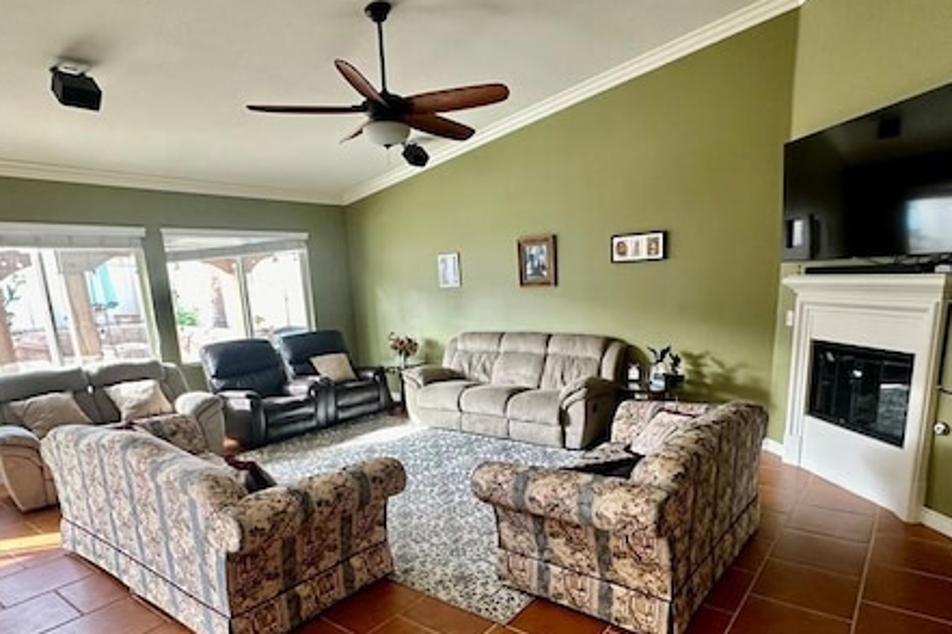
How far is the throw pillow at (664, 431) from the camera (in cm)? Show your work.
Edges: (632, 453), (684, 412)
True size ≈ 37.1 cm
Size in the image = √((684 − 632)² + (453 − 412)²) = 66 px
Focal length ≈ 540 px
Depth = focal length × true size ÷ size in the image = 540 × 37.1 ÷ 66 = 303.5 cm
